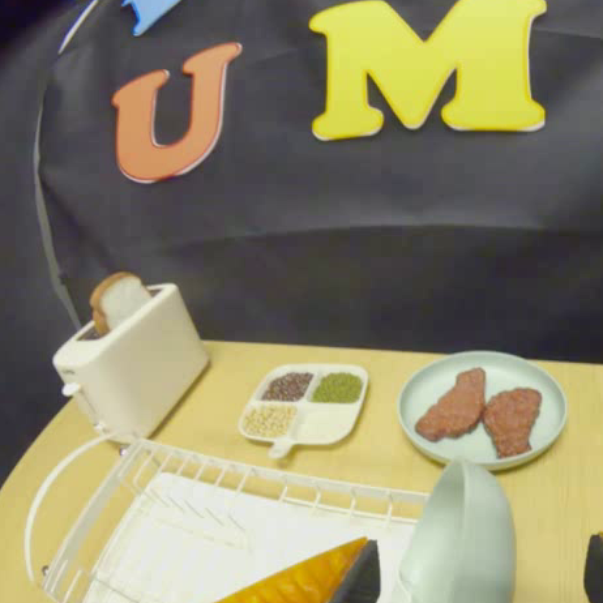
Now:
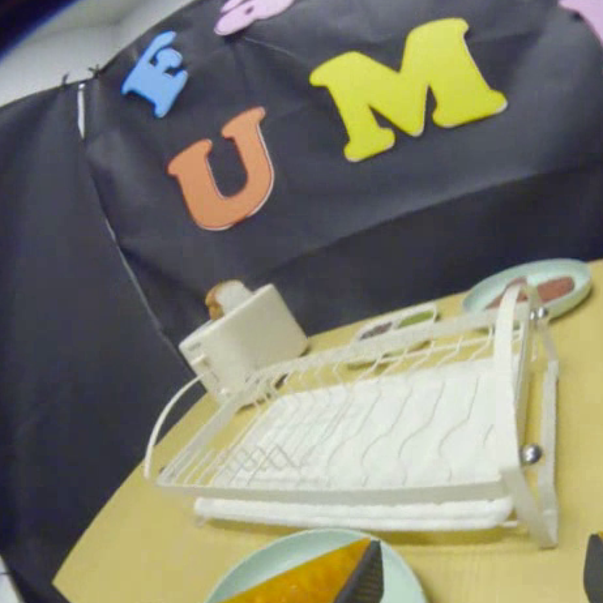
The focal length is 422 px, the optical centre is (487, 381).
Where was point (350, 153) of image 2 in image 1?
[320, 127]
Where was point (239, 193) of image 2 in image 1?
[175, 144]
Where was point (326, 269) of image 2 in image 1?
[248, 264]
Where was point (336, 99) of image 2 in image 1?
[330, 54]
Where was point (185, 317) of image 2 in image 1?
[85, 269]
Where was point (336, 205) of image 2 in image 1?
[282, 190]
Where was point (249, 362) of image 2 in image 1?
[131, 408]
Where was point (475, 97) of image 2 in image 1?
[508, 101]
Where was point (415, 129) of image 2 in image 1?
[413, 120]
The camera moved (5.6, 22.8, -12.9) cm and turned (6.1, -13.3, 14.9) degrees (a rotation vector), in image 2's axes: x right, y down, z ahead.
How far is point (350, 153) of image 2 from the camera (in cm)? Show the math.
Same point in image 1: (320, 127)
Lens distortion: too large to triangulate
Depth by eye ≈ 73.2 cm
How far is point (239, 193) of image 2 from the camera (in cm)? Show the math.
Same point in image 1: (175, 144)
Lens distortion: too large to triangulate
Depth by eye ≈ 77.7 cm
